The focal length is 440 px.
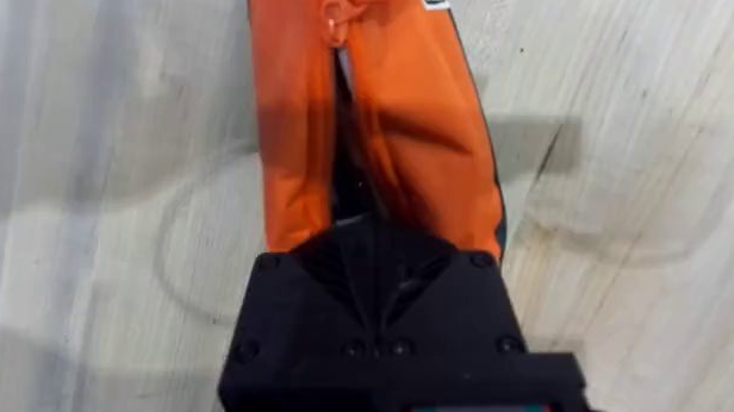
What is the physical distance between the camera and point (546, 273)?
0.816ft

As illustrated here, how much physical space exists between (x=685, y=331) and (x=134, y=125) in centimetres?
33.6

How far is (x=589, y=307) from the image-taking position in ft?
0.827

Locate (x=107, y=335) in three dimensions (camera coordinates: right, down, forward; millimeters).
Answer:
(-161, 80, 274)

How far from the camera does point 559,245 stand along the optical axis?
24.4 centimetres

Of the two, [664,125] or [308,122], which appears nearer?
[308,122]

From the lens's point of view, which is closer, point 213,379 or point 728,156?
point 728,156

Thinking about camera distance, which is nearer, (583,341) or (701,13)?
(701,13)

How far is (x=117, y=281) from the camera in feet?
0.869

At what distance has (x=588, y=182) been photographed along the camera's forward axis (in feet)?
0.771

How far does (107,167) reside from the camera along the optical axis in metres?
0.248

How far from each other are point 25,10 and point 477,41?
0.237 meters

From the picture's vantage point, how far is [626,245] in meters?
0.242

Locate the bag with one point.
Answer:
(373,110)

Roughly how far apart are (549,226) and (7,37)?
31.1 cm

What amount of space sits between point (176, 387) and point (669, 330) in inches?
11.85

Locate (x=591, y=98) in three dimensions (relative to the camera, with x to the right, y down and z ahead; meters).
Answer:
(0.117, -0.056, 0.225)

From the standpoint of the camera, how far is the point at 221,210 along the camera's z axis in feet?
0.822
